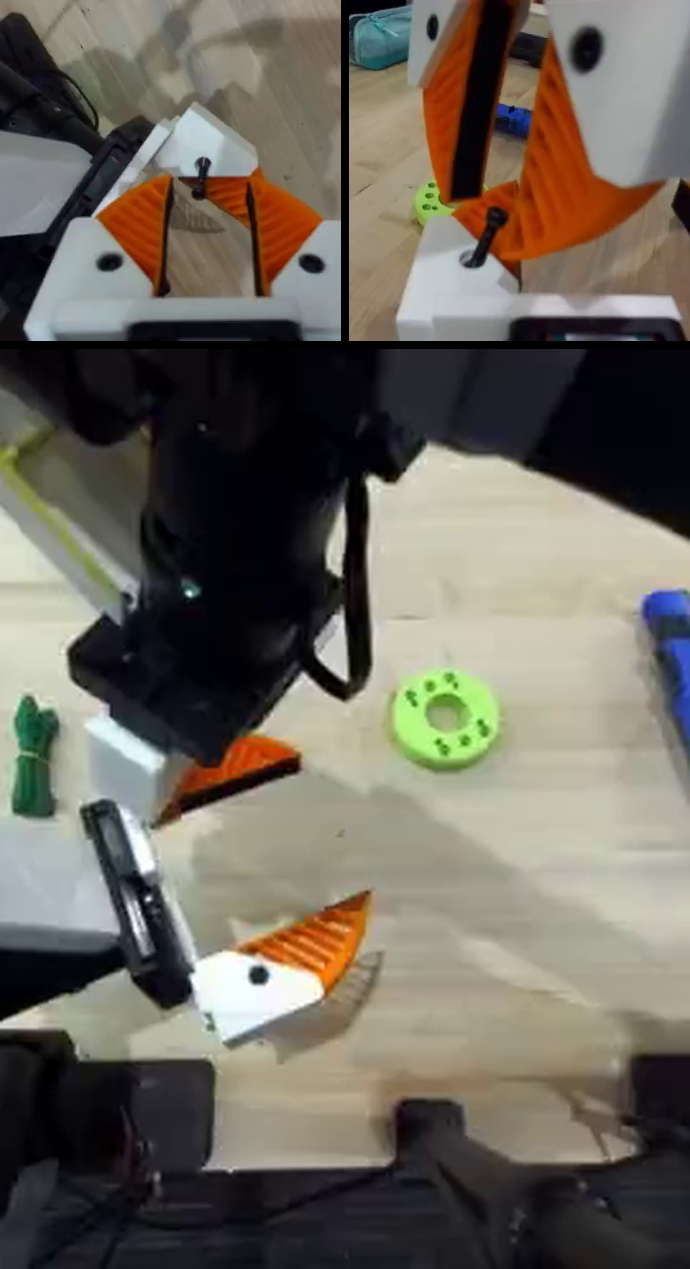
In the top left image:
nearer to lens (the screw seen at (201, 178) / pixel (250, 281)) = the screw seen at (201, 178)
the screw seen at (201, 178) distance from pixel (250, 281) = 275 millimetres
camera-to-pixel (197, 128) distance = 199 millimetres
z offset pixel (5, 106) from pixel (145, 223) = 74 millimetres
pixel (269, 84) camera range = 337 millimetres
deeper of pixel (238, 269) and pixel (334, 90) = pixel (238, 269)
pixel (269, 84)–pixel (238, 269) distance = 226 millimetres
